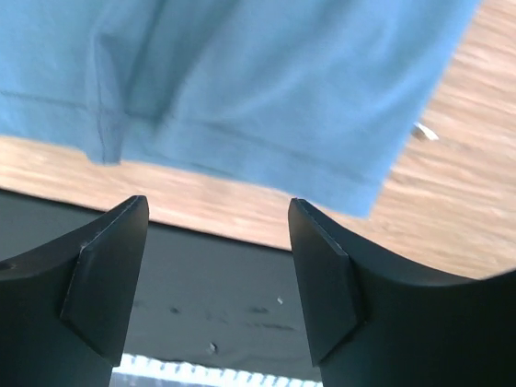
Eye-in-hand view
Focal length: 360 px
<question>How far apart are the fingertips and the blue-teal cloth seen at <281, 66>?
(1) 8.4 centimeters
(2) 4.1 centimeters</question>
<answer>1</answer>
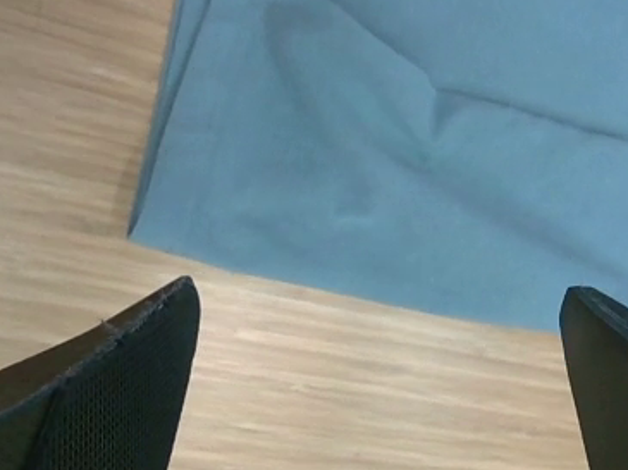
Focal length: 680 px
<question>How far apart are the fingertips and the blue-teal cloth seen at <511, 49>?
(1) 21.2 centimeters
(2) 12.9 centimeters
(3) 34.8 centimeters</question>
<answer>1</answer>
